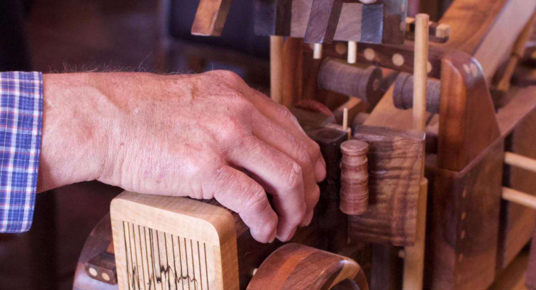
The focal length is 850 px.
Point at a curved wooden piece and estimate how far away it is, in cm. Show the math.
Location: (464, 113)
Edges: (463, 168), (464, 53)
Size in pixels = sqrt((464 - 463)^2 + (168 - 53)^2) = 115 px
True size ≈ 7.4 cm
Depth = focal length * true size / size in pixels = 850 * 7.4 / 115 = 54.7 cm
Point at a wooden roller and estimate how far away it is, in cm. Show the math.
Location: (354, 177)
Edges: (353, 214), (354, 139)
Size in pixels = sqrt((354 - 353)^2 + (214 - 139)^2) = 75 px
True size ≈ 4.3 cm
Depth = focal length * true size / size in pixels = 850 * 4.3 / 75 = 48.7 cm
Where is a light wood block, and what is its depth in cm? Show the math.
Location: (173, 244)
Edges: (112, 228), (237, 260)
Size in pixels = sqrt((237 - 112)^2 + (260 - 228)^2) = 129 px
True size ≈ 6.8 cm
Depth = focal length * true size / size in pixels = 850 * 6.8 / 129 = 44.8 cm
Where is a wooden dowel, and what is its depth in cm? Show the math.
Location: (421, 72)
Edges: (419, 128), (422, 14)
Size in pixels = sqrt((422 - 419)^2 + (128 - 14)^2) = 114 px
True size ≈ 7.1 cm
Depth = focal length * true size / size in pixels = 850 * 7.1 / 114 = 52.9 cm
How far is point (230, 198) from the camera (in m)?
0.445
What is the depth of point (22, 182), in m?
0.439
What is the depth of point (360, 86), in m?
0.602
